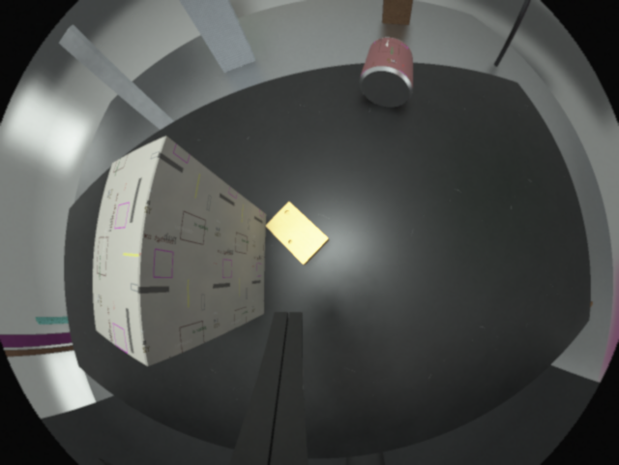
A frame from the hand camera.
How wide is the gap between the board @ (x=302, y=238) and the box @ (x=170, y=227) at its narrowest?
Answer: approximately 0.4 cm
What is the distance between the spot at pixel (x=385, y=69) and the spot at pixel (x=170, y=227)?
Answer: approximately 27.2 cm
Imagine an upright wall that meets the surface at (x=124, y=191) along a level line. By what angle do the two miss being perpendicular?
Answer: approximately 0 degrees
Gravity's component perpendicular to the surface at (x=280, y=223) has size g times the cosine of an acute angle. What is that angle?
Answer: approximately 0 degrees
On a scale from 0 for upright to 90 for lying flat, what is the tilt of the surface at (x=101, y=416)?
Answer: approximately 0 degrees
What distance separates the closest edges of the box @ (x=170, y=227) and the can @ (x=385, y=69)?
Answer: approximately 21.4 cm
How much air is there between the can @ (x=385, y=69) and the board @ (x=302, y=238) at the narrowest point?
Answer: approximately 18.8 cm
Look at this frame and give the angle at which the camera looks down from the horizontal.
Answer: approximately 76 degrees
